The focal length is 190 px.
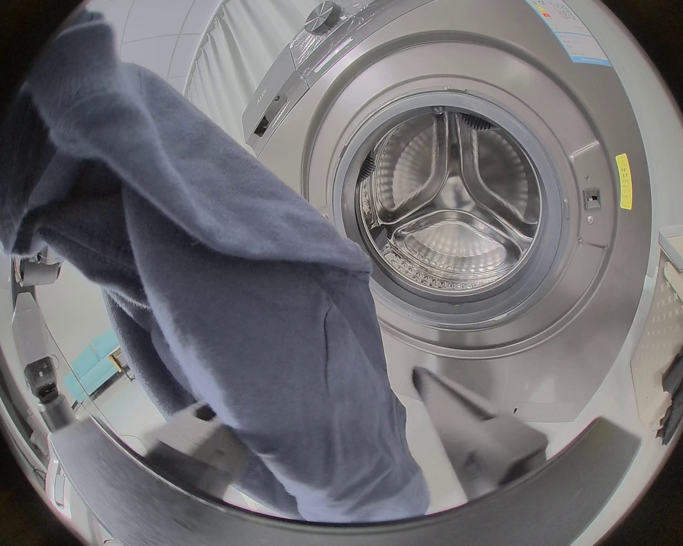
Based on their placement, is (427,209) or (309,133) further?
(427,209)

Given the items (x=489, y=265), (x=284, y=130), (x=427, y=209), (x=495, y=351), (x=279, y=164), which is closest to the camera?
(x=495, y=351)

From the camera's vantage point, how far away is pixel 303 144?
0.873 ft

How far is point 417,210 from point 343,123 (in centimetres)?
35.5

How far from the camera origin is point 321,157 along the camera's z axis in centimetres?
26.9

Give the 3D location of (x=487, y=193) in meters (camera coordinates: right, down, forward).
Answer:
(0.348, -0.190, 0.351)

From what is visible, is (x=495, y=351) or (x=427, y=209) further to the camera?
(x=427, y=209)

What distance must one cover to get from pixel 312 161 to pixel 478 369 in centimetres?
46.0

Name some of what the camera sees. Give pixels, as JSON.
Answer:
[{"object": "blue cloth", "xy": [235, 285]}]

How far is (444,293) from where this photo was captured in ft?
1.041

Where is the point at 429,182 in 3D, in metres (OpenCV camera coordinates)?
(0.228, -0.234, 0.426)

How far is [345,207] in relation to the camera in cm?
30.2

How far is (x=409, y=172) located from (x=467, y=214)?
0.627ft

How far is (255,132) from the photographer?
303 mm

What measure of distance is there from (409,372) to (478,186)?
47.1 centimetres

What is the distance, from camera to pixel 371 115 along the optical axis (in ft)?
0.608

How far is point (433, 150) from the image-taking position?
38.3 cm

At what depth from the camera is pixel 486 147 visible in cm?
30.6
